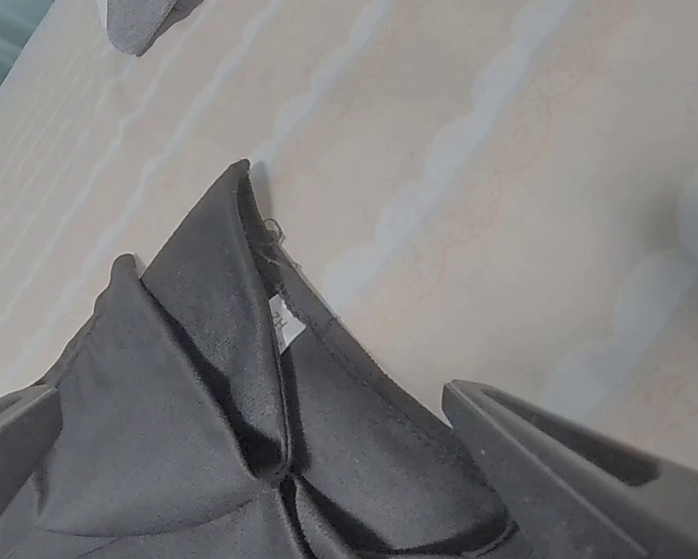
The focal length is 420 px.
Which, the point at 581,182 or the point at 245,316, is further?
the point at 245,316

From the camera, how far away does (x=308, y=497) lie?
0.13m

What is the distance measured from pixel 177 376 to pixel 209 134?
5.21 inches

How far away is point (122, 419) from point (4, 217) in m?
0.41

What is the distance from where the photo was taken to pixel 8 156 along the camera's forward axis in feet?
1.59

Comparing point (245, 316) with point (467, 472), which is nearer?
point (467, 472)

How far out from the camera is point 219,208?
179mm

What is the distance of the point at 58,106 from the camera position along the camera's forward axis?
40.1 cm

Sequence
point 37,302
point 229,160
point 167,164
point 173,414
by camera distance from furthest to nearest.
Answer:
point 37,302
point 167,164
point 229,160
point 173,414

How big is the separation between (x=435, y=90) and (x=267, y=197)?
0.09 metres

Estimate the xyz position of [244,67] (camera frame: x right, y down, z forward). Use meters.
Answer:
(-0.057, -0.120, 0.214)

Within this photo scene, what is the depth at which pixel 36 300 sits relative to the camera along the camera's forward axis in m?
0.29

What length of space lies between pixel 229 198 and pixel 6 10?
1596 millimetres

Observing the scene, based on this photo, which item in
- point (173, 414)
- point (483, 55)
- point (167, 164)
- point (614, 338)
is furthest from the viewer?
point (167, 164)

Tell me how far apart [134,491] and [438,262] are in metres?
0.16

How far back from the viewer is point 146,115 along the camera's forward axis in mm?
263

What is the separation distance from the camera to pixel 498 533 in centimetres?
10.8

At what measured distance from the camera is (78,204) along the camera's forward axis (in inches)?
11.38

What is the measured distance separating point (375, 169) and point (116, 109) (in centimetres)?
26.6

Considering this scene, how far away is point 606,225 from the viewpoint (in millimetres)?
114

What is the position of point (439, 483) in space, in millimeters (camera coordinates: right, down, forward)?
(27, 58, 119)

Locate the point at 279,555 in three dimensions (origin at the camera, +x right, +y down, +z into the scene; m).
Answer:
(-0.018, 0.090, 0.128)

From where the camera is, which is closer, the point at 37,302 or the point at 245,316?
the point at 245,316
